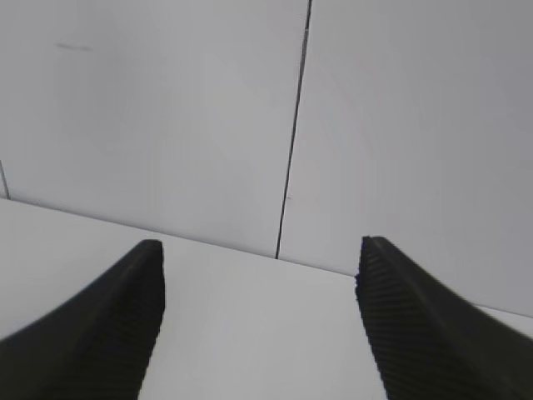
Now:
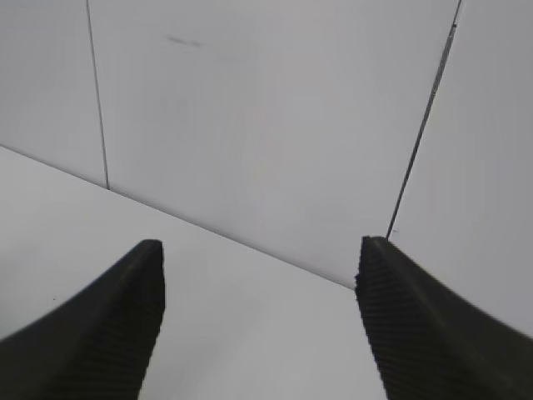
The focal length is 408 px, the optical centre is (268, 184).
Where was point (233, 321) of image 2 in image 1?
hidden
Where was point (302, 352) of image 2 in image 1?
[224, 307]
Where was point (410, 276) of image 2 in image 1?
on the gripper
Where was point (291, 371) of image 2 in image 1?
[216, 324]
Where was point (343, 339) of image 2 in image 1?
[259, 291]
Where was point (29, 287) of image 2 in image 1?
out of view
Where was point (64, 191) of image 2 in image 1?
out of view
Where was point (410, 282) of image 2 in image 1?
on the gripper
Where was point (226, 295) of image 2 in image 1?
hidden
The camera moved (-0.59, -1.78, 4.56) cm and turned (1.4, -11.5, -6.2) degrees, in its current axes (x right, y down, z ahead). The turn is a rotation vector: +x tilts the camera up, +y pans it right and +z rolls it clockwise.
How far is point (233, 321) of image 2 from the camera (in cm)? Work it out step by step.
Match in image 1: hidden, so can't triangulate
Estimated depth ≈ 41.0 cm
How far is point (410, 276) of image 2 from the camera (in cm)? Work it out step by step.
Match in image 1: it moves with the camera, so can't triangulate
Estimated depth ≈ 9.4 cm
